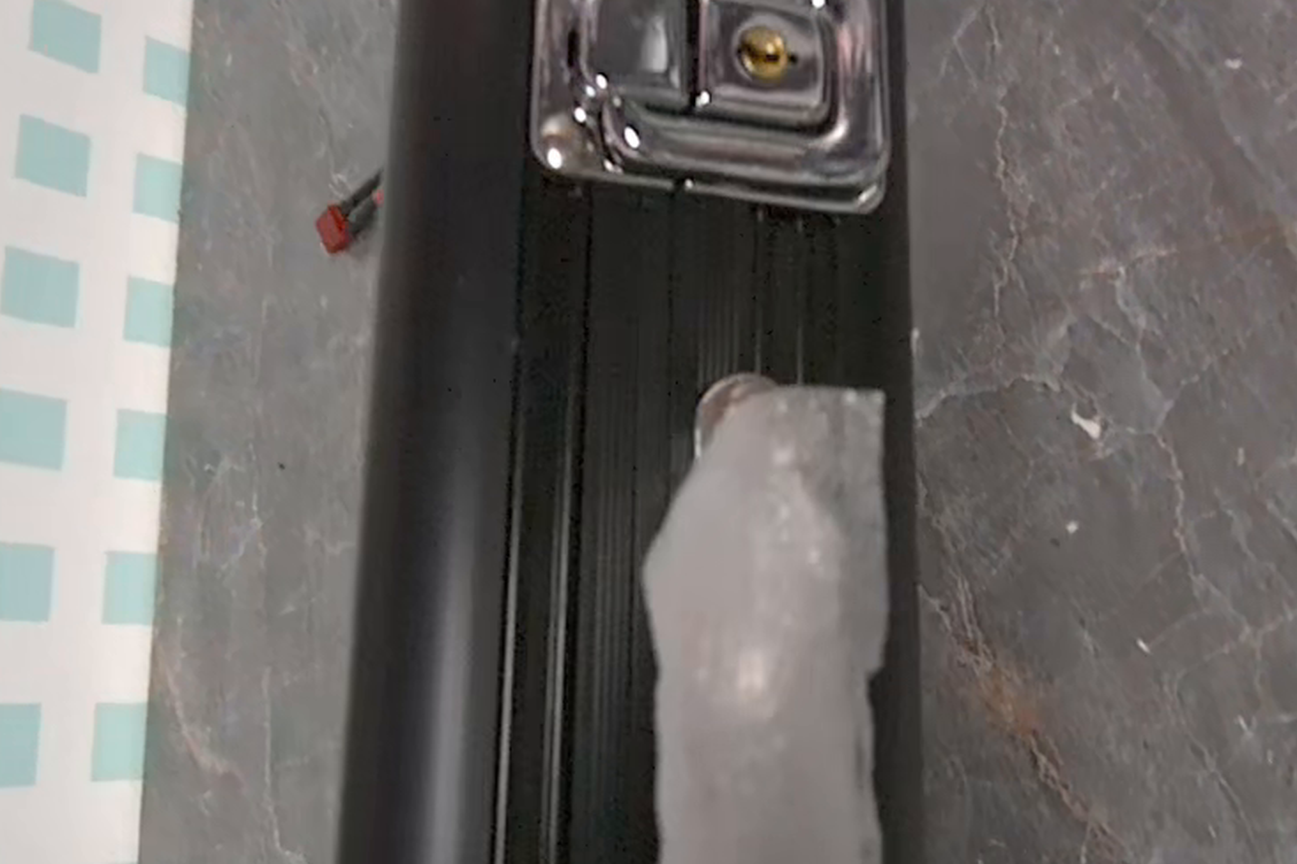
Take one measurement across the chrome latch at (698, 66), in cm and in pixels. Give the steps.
Physical size ≈ 4.0 cm
Edges: (535, 46), (887, 91)
Size in the image = √((887 − 535)² + (91 − 46)²) = 355 px
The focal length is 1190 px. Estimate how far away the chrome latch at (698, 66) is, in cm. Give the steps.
Depth = focal length × physical size / size in the image = 1190 × 4.0 / 355 = 13.4 cm
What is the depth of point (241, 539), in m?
0.445
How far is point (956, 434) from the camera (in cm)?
26.2
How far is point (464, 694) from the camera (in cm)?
11.0
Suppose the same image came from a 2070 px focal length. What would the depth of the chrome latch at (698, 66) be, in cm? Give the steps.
Depth = focal length × physical size / size in the image = 2070 × 4.0 / 355 = 23.3 cm
